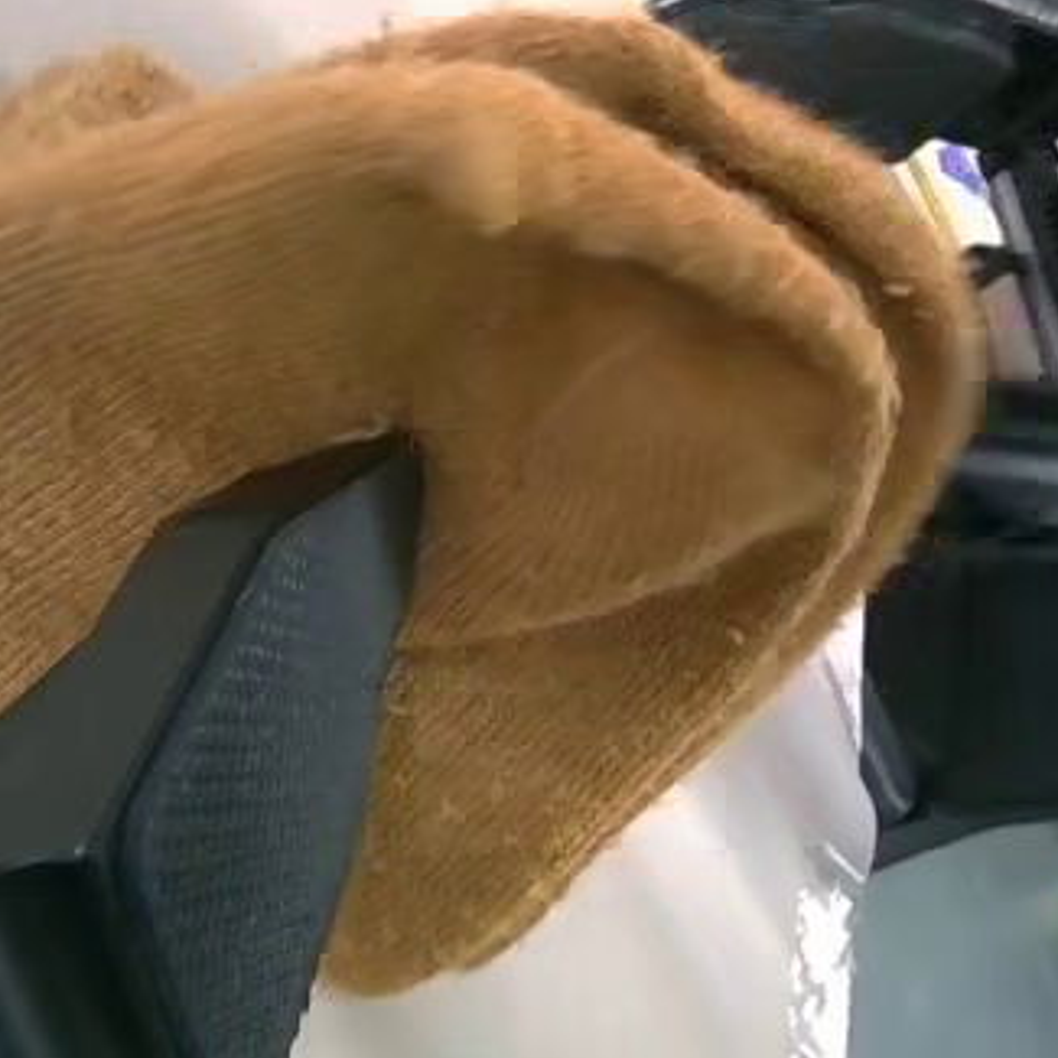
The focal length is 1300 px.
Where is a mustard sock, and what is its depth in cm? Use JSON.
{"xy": [434, 415], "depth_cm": 10.5}
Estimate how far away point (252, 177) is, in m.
0.085
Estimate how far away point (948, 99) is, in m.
0.182
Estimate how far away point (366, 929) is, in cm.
11.7
